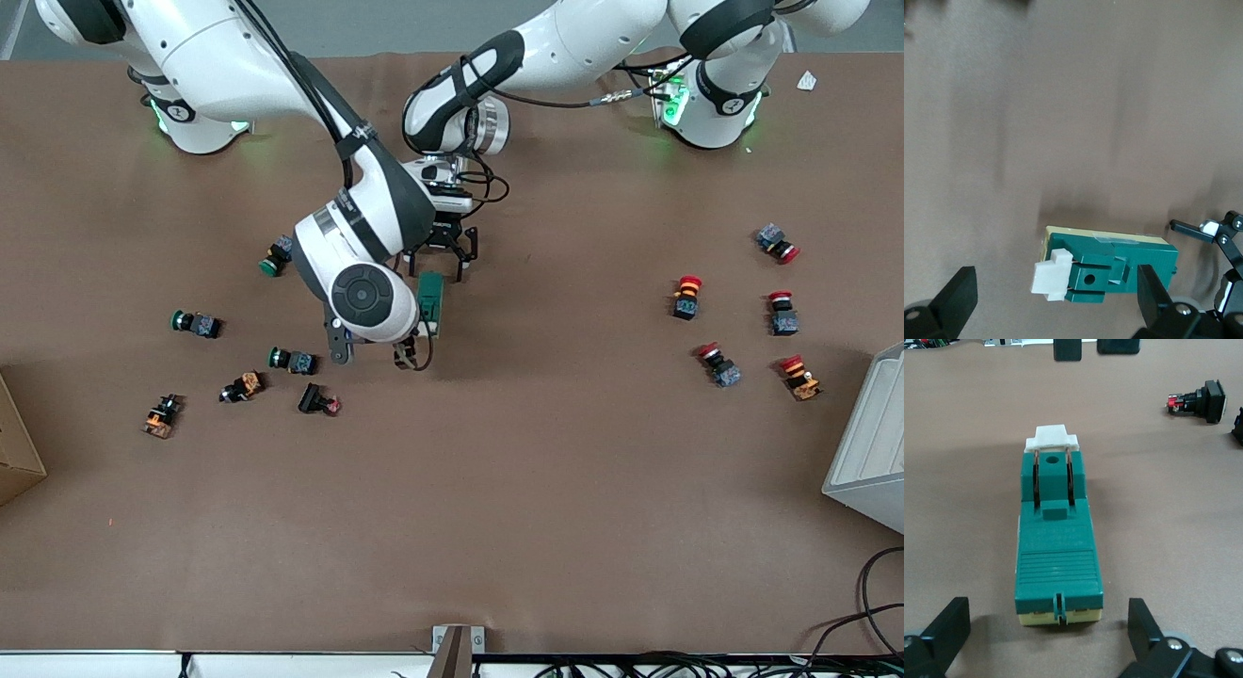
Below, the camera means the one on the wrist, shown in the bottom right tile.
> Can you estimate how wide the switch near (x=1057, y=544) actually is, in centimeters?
4.4
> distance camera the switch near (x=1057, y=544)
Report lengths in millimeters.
151
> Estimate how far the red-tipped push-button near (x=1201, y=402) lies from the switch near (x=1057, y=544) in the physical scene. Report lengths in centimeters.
28.0
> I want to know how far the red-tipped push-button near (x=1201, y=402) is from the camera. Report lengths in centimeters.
32.3
